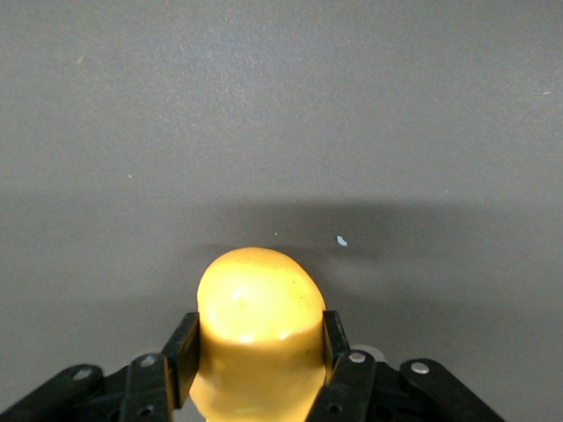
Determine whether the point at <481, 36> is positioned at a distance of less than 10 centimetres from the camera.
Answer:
No.
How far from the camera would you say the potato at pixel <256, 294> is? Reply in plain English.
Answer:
It's about 14.5 centimetres away.
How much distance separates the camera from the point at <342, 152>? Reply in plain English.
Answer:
About 17.7 centimetres from the camera.
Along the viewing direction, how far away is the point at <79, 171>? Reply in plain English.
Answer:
Approximately 18.0 centimetres.
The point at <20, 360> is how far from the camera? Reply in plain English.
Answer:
The depth is 19.9 centimetres.
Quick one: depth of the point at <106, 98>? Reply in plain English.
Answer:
Close to 17.4 centimetres.
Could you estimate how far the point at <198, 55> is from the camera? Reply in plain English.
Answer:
Approximately 17.0 centimetres.
